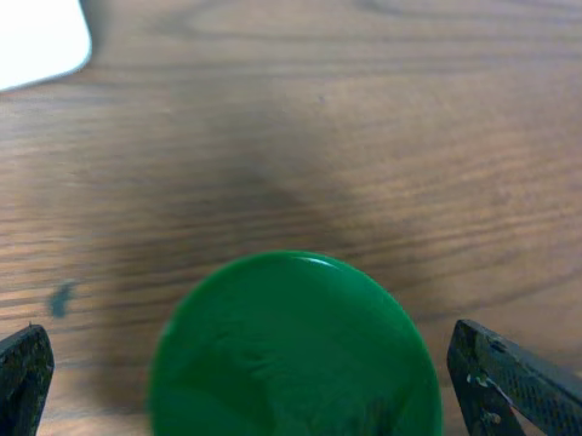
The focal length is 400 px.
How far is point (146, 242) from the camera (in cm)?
18.5
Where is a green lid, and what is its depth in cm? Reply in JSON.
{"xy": [291, 356], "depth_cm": 8.8}
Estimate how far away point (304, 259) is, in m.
0.096
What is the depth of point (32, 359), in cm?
8.8
